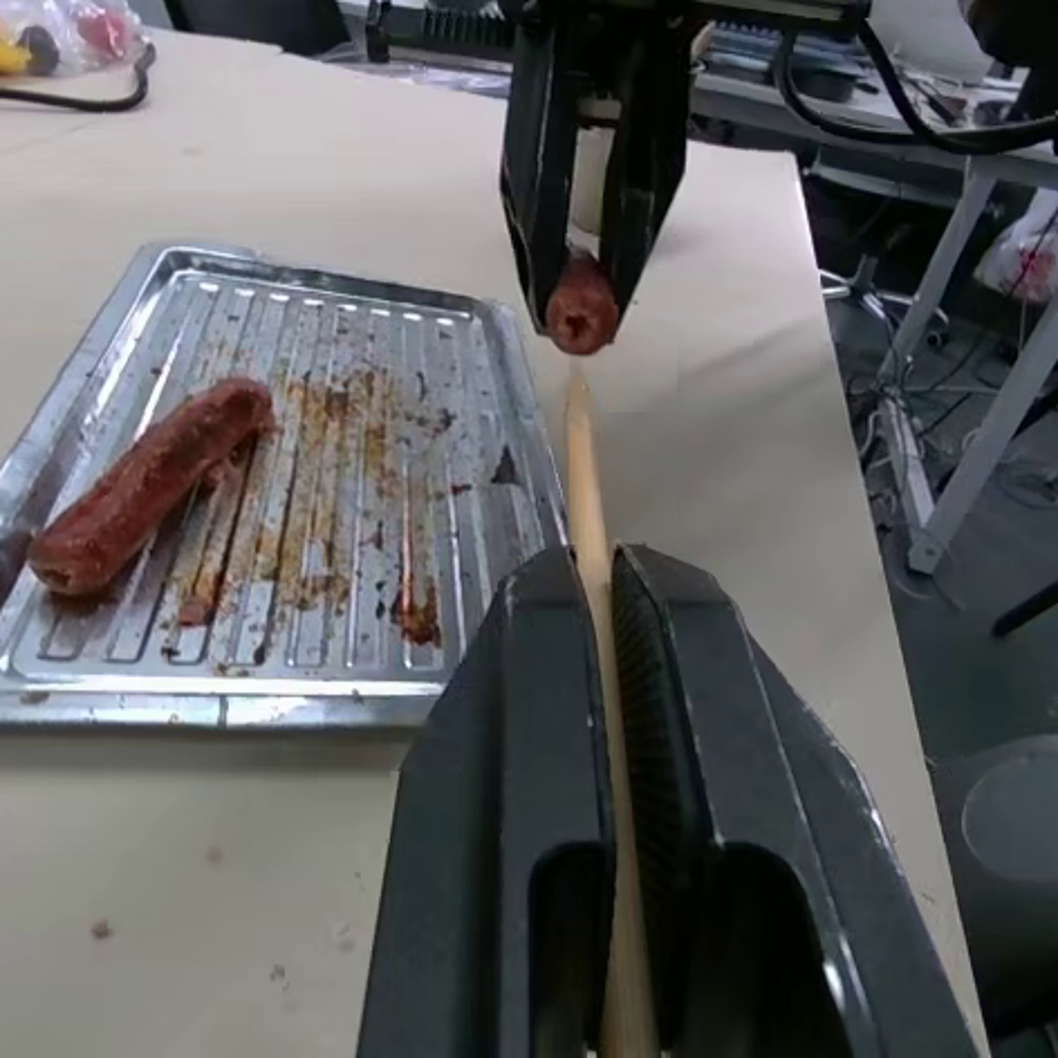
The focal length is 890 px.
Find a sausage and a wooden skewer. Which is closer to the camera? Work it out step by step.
Sausage: pixel (77, 554), depth ~ 19.2 cm
Wooden skewer: pixel (626, 969), depth ~ 6.7 cm
Comparison: 6.7 < 19.2
Closer to the camera: wooden skewer
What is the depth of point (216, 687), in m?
0.183
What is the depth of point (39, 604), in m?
0.194
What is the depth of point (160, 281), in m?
0.326
